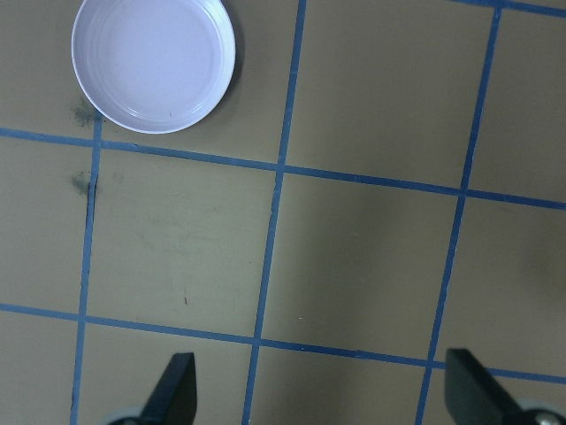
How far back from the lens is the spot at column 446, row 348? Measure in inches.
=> 22.1 in
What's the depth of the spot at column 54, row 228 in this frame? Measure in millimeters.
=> 544 mm
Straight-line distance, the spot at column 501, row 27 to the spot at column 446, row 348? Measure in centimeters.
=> 42.5 cm
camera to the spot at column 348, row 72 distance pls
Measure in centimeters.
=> 51.9 cm
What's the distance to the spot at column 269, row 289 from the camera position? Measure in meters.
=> 0.552 m
